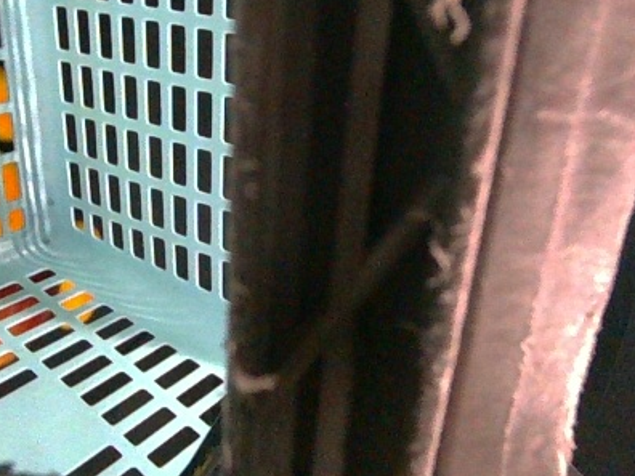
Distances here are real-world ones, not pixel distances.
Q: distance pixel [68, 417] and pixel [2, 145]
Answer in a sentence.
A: The estimated distance from pixel [2, 145] to pixel [68, 417] is 0.158 m.
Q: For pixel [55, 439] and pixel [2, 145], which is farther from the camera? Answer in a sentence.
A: Between pixel [55, 439] and pixel [2, 145], the greater distance from the camera belongs to pixel [2, 145].
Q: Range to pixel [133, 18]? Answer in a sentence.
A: The distance from the camera to pixel [133, 18] is 0.284 m.
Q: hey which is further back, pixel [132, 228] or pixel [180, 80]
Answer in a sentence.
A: As for pixel [132, 228] and pixel [180, 80], the farther away is pixel [132, 228].
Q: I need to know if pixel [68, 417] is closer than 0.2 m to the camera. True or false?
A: False
